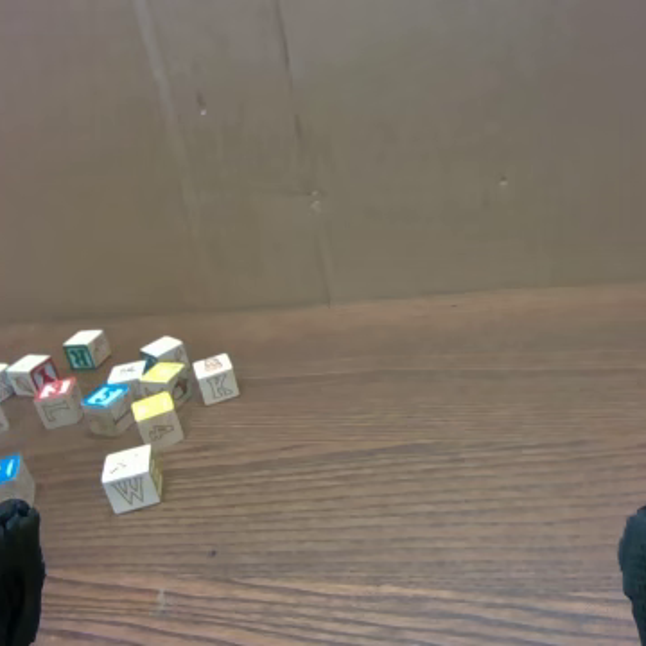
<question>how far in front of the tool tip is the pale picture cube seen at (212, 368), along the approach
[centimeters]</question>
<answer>I'd say 36.0 cm.</answer>
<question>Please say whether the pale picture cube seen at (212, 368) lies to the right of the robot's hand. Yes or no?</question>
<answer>no</answer>
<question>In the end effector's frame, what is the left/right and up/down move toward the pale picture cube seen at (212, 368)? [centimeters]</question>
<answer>Move the gripper 11.5 cm left and 17.1 cm down.</answer>
